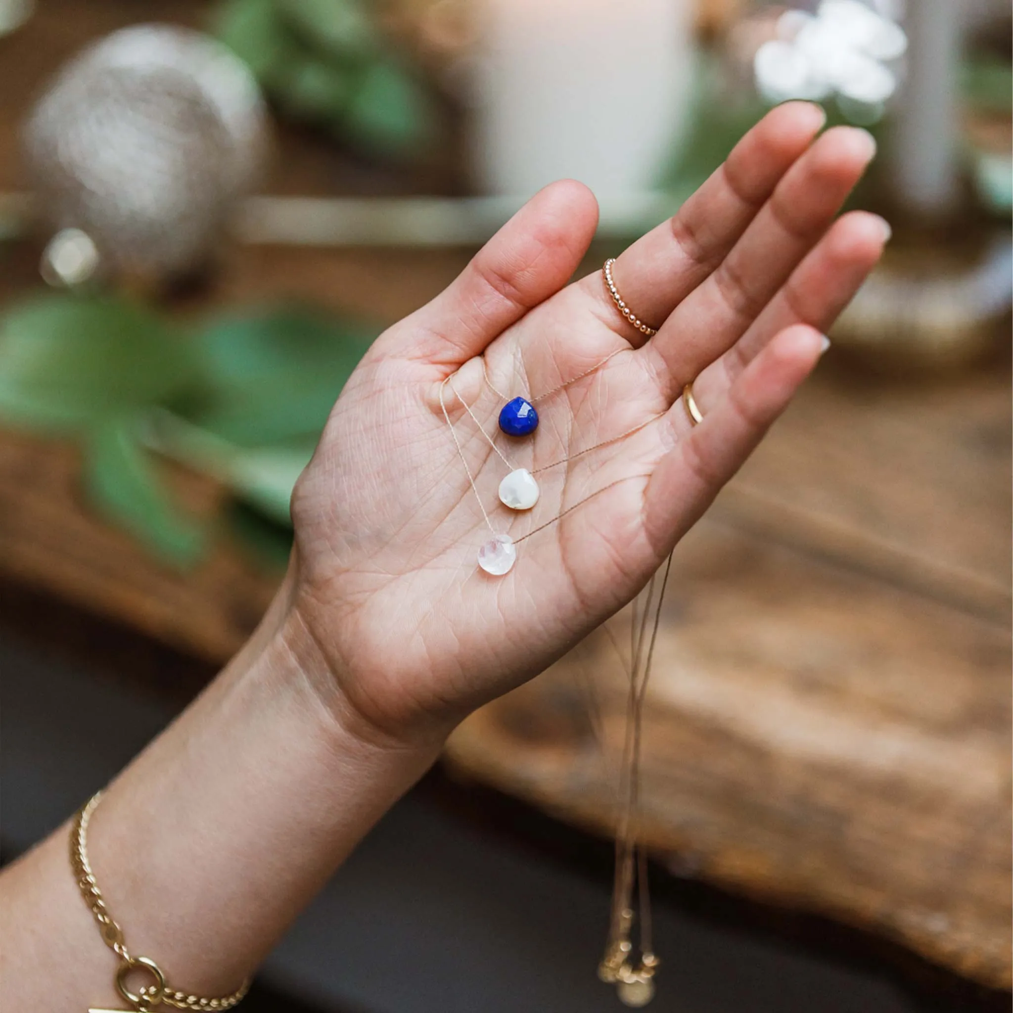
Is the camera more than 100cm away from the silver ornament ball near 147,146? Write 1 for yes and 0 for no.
0
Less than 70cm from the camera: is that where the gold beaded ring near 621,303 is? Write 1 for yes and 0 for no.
1
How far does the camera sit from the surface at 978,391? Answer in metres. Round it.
It's 0.52m away.
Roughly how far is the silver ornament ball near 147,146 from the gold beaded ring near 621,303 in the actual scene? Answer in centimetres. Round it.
Close to 24cm.
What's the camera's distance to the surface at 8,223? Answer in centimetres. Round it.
Maybe 60cm.
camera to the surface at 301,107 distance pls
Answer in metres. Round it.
Somewhere near 0.64m.
